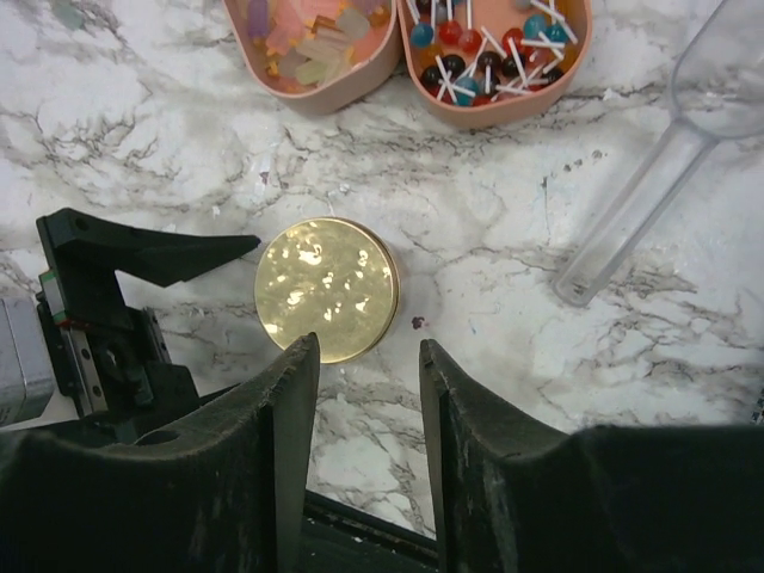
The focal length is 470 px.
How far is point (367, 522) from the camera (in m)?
0.33
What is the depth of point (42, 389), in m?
0.18
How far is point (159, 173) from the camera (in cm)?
36.0
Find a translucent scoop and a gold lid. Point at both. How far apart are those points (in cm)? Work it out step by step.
Translucent scoop: pixel (718, 78), depth ≈ 27.7 cm
Gold lid: pixel (327, 275), depth ≈ 26.1 cm
Offset across the image ≈ 26.0 cm
Depth offset = 27.7 - 26.1 = 1.6 cm
Distance = √(offset across the image² + depth offset²) = √(26.0² + 1.6²) = 26.0 cm
